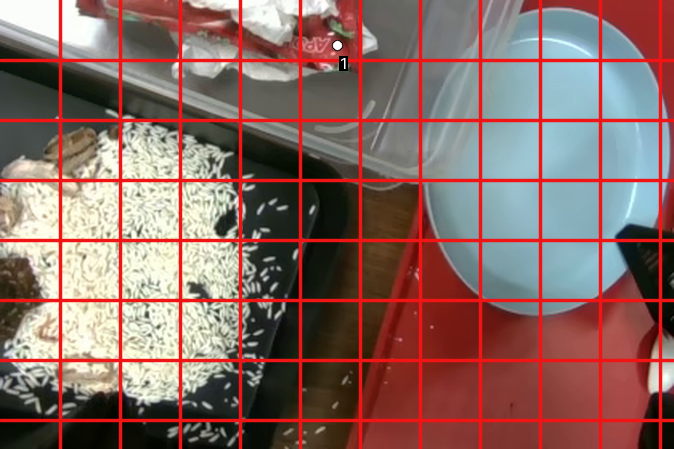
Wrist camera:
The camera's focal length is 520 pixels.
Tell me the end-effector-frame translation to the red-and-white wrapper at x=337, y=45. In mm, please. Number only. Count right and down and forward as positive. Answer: [-30, -41, +220]
